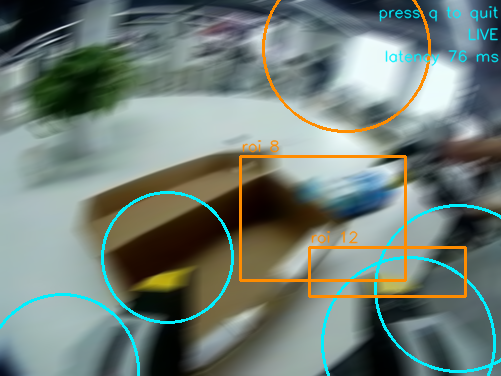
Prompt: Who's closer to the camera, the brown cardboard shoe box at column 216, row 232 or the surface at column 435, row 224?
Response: The brown cardboard shoe box at column 216, row 232

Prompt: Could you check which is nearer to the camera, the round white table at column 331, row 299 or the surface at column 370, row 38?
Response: The round white table at column 331, row 299

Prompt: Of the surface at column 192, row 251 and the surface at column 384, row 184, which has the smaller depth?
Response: The surface at column 192, row 251

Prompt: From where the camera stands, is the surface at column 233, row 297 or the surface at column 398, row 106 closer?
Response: The surface at column 233, row 297

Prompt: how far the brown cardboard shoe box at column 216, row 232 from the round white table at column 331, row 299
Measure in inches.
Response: 8.3 in

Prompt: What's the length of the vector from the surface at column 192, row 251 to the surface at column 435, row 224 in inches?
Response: 28.0 in

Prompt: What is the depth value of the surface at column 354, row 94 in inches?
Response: 165.1 in

